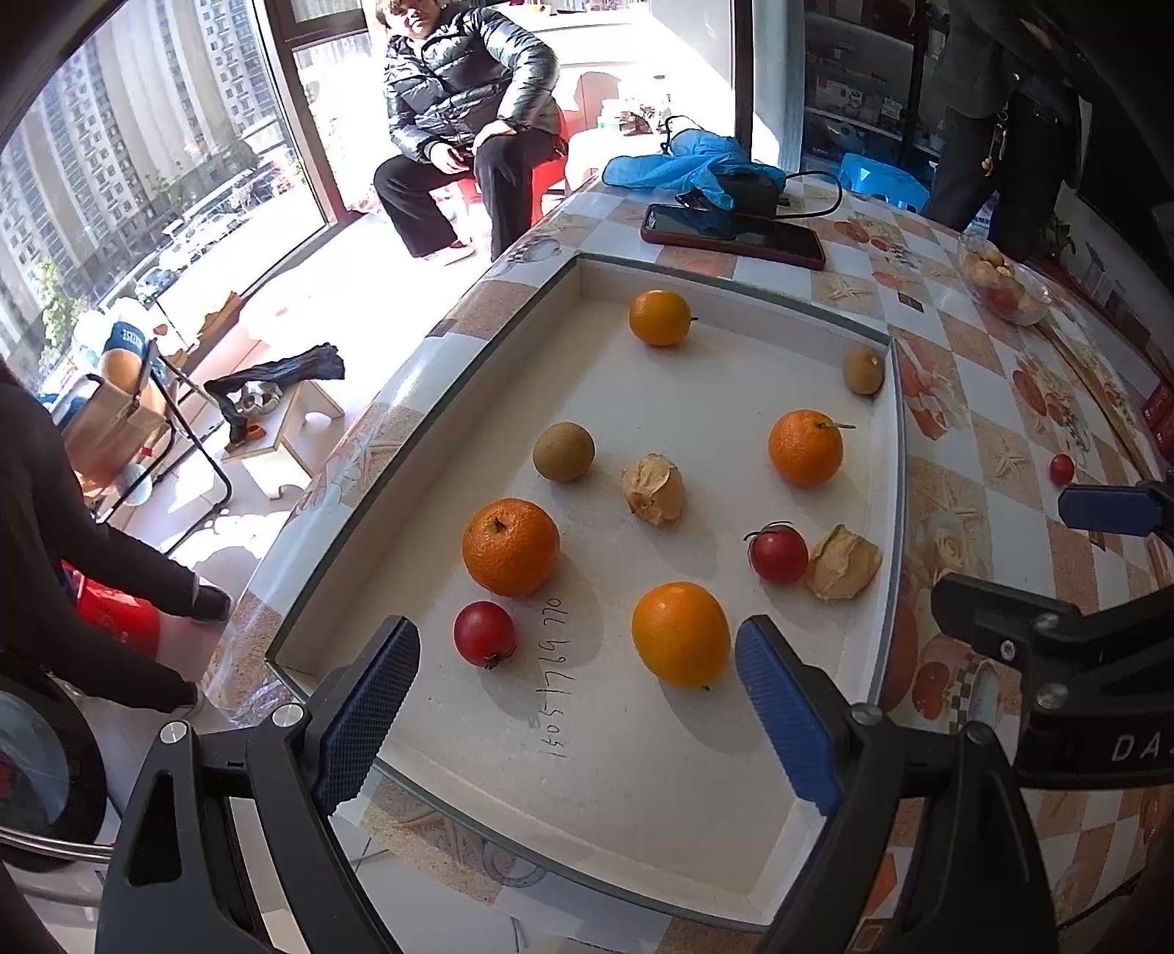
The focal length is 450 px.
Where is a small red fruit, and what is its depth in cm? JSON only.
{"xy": [483, 630], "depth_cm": 15.2}
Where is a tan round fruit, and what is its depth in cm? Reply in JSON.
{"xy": [564, 452], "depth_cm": 19.3}
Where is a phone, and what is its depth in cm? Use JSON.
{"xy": [715, 230], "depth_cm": 32.6}
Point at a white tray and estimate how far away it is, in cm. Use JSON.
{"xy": [662, 800], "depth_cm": 13.4}
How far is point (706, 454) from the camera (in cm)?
21.1
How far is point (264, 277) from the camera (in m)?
1.33
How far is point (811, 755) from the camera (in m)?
0.07
